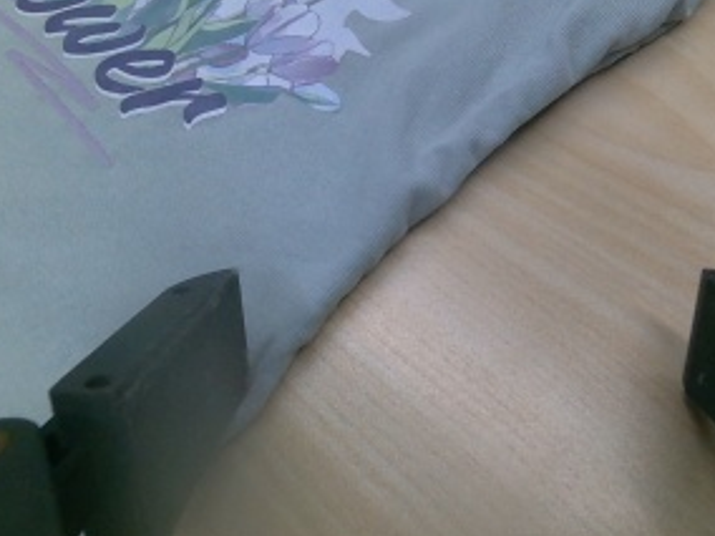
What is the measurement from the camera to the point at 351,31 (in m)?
0.144

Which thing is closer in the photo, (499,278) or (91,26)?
(499,278)

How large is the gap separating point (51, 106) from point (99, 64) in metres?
0.017

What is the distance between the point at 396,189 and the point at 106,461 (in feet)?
0.242

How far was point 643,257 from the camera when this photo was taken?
4.24 inches

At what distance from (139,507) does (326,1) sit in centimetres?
13.3

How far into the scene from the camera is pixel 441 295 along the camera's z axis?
109mm

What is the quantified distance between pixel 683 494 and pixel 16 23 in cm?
19.8

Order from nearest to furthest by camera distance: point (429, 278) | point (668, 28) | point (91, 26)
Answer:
point (429, 278), point (668, 28), point (91, 26)

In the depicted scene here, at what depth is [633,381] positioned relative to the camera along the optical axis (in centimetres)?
9.6

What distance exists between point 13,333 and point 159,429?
0.065 metres

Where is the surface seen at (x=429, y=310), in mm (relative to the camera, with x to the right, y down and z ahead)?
(14, 8, 108)

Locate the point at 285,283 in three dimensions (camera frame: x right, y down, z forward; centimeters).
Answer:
(-1.4, 0.3, 11.2)

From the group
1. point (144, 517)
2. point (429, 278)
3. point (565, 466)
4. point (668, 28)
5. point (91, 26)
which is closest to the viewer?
point (144, 517)

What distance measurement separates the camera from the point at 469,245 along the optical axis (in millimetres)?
114

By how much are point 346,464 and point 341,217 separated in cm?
5.0

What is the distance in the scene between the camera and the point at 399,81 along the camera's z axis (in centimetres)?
13.3

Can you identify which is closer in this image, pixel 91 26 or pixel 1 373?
pixel 1 373

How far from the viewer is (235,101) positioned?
13.8 centimetres

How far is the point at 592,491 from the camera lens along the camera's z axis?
0.089 meters

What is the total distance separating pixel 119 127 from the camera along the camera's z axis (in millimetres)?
139

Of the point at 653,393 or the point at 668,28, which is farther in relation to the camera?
the point at 668,28

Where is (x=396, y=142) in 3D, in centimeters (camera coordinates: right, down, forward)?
(0.9, -2.8, 12.3)
